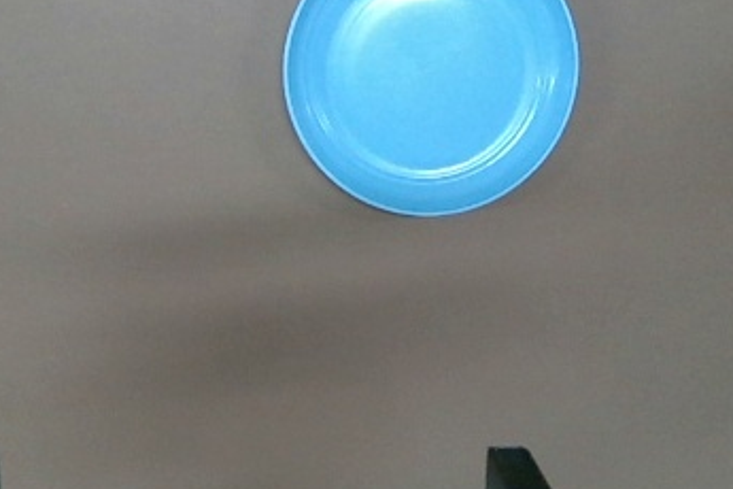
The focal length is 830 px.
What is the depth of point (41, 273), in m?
0.59
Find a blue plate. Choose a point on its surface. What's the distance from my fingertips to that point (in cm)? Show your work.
Where the fingertips would meet: at (245, 465), depth ≈ 16.4 cm
Blue plate: at (430, 69), depth ≈ 56.5 cm
Ahead = object depth − fingertip depth = 56.5 − 16.4 = 40.1 cm
Right of the fingertips ≈ 10.1 cm
Down from the fingertips ≈ -12.0 cm
Straight-line distance = √(ahead² + right² + down²) = √(40.1² + 10.1² + (-12.0)²) = 43.1 cm
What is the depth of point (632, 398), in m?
0.61
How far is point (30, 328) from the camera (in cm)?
59.8
